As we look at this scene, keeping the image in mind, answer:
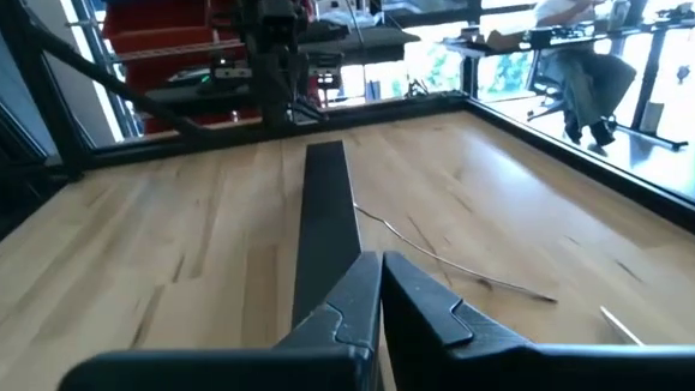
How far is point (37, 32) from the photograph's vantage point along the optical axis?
0.587 metres

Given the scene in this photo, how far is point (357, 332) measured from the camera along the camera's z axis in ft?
0.201

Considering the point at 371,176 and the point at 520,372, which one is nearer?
the point at 520,372

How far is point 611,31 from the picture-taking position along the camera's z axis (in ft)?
7.576

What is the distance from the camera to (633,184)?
0.409 metres

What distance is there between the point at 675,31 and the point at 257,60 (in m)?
2.828

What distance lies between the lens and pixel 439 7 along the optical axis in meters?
3.268

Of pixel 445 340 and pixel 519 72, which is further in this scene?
pixel 519 72

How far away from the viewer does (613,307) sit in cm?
28.1

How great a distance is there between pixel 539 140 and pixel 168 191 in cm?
53.0

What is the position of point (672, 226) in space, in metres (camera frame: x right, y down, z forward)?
(0.304, 0.029, 0.360)

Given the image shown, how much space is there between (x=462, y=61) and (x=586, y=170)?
6.922 feet

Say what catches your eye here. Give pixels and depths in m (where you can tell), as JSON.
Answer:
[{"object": "pale thin strip", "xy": [619, 326], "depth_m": 0.265}, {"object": "cable", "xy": [453, 264]}, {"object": "bar", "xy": [324, 222], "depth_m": 0.340}]

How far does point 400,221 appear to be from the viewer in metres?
0.419

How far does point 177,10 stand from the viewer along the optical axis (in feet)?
7.651

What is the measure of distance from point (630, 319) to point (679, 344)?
0.093ft

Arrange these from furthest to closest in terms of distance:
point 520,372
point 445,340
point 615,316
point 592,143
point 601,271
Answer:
point 592,143, point 601,271, point 615,316, point 445,340, point 520,372

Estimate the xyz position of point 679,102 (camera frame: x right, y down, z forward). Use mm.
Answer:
(2561, -716, 2996)
